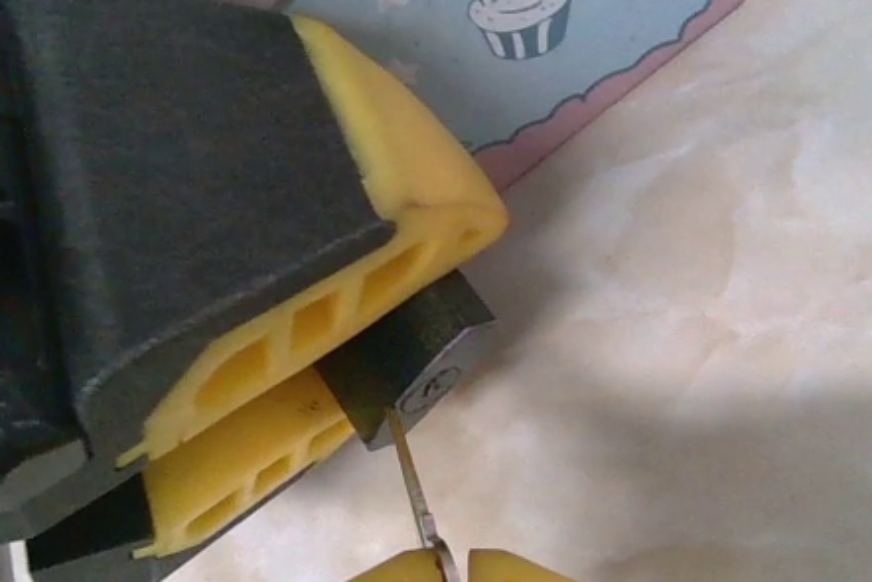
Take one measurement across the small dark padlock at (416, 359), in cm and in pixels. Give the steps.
Real size ~ 2.8 cm
Opposite edges: (344, 410), (488, 310)
Size in pixels = sqrt((488 - 344)**2 + (410 - 310)**2) = 175 px
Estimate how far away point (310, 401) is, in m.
0.12
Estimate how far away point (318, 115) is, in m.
0.10
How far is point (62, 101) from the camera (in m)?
0.08
